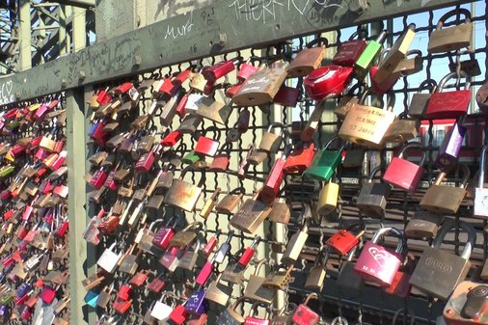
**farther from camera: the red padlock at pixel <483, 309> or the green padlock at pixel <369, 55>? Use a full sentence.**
In this photo, of the red padlock at pixel <483, 309> and the green padlock at pixel <369, 55>, the more distant one is the green padlock.

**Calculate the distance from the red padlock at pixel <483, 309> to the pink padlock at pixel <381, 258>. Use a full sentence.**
The actual distance between the red padlock at pixel <483, 309> and the pink padlock at pixel <381, 258> is close to 12.4 centimetres.

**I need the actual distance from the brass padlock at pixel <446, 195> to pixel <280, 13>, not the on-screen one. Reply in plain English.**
Straight-line distance, the brass padlock at pixel <446, 195> to pixel <280, 13>: 30.8 centimetres.

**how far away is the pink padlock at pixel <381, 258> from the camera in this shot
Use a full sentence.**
From the lens, the pink padlock at pixel <381, 258> is about 78.1 centimetres away.

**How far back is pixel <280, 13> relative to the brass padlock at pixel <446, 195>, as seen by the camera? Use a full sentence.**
Seen from the camera, pixel <280, 13> lies further off than the brass padlock at pixel <446, 195> by about 17.6 centimetres.

